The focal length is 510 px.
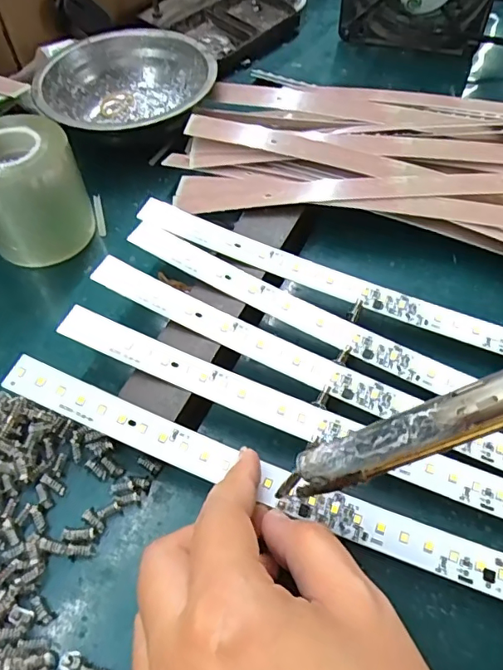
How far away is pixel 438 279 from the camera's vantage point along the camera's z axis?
0.982 ft

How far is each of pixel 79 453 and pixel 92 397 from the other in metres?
0.03

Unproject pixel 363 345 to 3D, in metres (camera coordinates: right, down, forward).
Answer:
(0.057, 0.005, 0.258)

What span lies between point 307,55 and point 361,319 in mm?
297

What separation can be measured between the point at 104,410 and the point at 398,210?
0.653 ft

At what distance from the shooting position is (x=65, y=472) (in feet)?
0.78

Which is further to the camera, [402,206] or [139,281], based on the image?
[402,206]

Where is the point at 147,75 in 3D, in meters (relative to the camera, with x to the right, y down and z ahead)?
(-0.084, -0.210, 0.413)

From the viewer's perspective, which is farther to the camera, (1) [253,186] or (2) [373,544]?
(1) [253,186]

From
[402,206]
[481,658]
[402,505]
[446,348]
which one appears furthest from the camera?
[402,206]

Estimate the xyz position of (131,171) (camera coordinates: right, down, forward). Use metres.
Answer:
(-0.085, -0.116, 0.361)

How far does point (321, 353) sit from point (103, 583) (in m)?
0.14

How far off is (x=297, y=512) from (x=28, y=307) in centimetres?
19.2

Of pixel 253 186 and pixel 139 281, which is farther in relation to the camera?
pixel 253 186

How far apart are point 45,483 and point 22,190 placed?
0.16 meters

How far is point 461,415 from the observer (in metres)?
0.16

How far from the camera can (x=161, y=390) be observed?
24.0cm

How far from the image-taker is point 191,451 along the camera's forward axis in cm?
22.5

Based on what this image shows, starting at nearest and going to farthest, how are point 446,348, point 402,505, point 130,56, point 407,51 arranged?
1. point 402,505
2. point 446,348
3. point 130,56
4. point 407,51

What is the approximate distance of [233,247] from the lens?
28.7cm

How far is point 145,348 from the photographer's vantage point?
247 mm

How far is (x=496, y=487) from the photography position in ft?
0.72

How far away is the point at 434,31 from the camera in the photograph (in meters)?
0.43
